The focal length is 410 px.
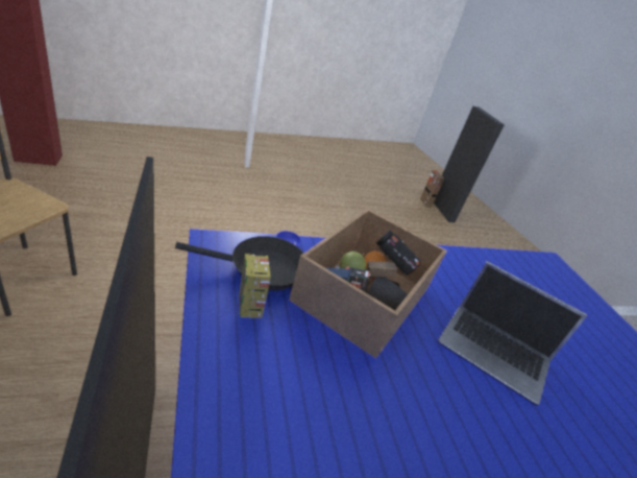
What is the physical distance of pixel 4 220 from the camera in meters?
1.87

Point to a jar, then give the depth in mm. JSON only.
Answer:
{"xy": [398, 253], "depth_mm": 1243}

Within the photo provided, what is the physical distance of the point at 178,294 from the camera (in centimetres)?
235.9

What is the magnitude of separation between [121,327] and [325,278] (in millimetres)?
504

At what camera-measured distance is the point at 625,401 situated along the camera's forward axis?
1.18 meters

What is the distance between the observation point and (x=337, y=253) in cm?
133.4

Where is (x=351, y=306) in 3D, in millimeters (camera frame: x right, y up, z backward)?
(88, -179, -1072)

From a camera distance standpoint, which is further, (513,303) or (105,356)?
(513,303)

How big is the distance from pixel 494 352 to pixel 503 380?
3.94 inches

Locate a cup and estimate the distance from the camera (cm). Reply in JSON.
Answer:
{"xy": [387, 292], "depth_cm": 122.2}

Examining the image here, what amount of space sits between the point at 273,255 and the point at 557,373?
937 millimetres

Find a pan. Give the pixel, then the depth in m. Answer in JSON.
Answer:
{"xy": [264, 245], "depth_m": 1.356}

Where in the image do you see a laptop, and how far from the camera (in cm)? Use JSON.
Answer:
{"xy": [510, 331], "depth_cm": 126.8}

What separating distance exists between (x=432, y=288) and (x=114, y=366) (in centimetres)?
101.6

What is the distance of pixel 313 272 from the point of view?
110.4 centimetres

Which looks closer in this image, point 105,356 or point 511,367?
point 105,356

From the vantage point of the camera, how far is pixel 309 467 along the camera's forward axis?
0.82 meters

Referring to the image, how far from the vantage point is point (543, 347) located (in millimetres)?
1227

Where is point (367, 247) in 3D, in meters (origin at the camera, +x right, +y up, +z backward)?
(0.175, -0.034, -1.456)

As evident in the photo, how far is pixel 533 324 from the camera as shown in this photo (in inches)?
48.29

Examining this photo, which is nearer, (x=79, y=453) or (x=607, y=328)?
(x=79, y=453)
